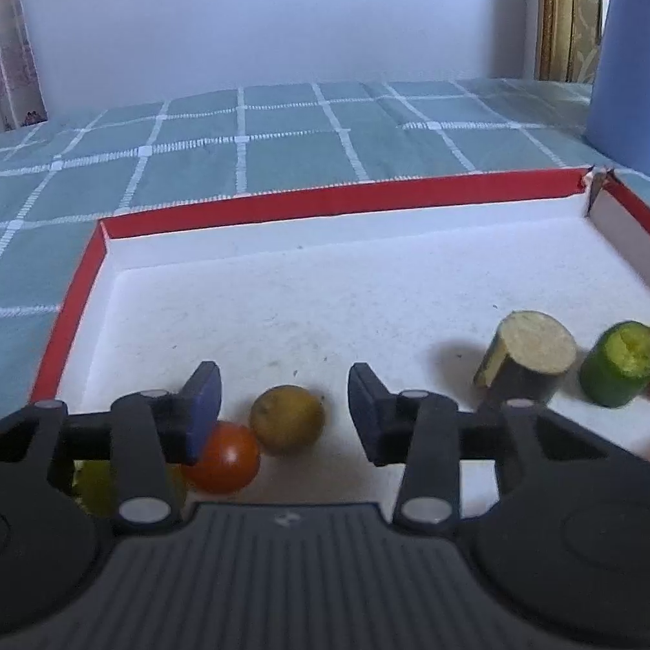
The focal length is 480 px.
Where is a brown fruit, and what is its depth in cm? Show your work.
Location: (287, 417)
Endpoints: (269, 388), (306, 447)
Apparent span = sqrt((306 - 269)^2 + (447 - 388)^2) = 70 px
True span: about 2.5 cm
Distance from the camera = focal length * true span / apparent span = 480 * 2.5 / 70 = 17.1 cm
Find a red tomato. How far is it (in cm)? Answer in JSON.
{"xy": [229, 463], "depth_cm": 14.7}
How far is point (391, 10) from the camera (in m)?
0.893
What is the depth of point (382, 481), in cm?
15.5
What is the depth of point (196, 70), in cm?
104.4
